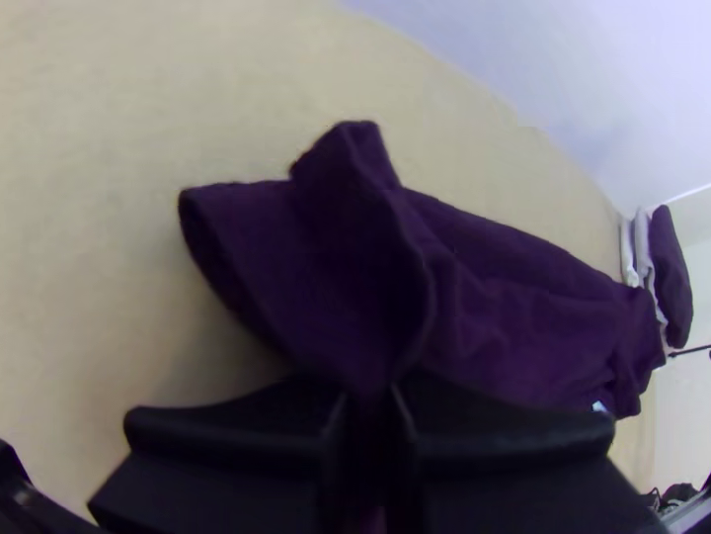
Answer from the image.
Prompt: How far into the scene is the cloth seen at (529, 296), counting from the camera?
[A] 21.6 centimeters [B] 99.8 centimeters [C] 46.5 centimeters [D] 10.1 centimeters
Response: A

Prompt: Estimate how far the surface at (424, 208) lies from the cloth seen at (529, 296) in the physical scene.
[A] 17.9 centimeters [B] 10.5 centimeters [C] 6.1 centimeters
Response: B

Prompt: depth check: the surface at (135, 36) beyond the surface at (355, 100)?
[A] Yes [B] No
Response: B

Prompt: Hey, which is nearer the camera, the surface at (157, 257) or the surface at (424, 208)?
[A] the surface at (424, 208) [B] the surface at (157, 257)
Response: B

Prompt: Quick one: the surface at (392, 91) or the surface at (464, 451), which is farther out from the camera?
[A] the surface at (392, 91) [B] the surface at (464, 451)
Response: A

